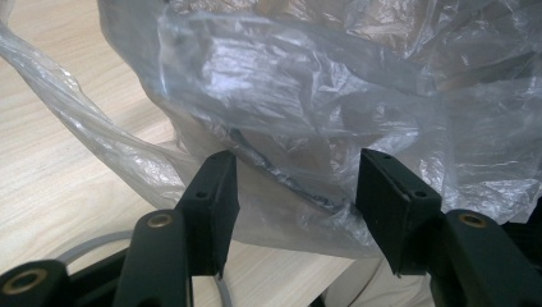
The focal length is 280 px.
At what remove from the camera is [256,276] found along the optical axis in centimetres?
33.2

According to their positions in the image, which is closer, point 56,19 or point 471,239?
point 471,239

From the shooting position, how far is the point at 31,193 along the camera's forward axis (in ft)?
0.891

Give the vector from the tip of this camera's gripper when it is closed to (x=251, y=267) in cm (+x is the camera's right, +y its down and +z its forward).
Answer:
(-3.3, 13.2, 22.0)

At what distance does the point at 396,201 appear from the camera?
0.076 m

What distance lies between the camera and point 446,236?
6.4 centimetres

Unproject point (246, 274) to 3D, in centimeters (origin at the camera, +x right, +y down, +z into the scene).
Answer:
(-2.8, 14.5, 32.9)

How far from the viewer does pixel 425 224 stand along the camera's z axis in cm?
7.2

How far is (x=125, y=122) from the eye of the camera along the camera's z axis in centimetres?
31.1

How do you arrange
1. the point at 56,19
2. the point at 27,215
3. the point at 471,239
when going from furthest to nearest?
1. the point at 56,19
2. the point at 27,215
3. the point at 471,239

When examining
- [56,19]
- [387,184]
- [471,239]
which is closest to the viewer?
[471,239]

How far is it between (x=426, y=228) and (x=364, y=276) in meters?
0.441

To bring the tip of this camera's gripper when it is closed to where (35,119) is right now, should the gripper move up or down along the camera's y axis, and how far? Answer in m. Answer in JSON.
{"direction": "up", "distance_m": 0.041}

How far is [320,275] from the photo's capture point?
1.180ft

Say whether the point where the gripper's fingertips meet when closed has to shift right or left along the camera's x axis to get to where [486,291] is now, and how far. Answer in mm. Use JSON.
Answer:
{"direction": "right", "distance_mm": 27}

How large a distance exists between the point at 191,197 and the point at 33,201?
293 mm

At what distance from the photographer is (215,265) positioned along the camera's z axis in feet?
0.246

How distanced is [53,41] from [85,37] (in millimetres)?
31

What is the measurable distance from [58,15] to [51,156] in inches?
6.23

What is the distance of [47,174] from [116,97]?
0.105 m

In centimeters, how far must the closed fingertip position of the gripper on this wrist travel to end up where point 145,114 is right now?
26.4

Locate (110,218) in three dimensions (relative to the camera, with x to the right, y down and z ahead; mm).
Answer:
(-169, 69, 291)

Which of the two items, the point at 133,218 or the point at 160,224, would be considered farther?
the point at 133,218

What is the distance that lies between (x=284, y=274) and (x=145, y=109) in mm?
261

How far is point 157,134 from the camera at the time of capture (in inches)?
12.60

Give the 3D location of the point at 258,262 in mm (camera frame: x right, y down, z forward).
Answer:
(-14, 134, 336)

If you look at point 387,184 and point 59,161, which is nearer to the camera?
point 387,184
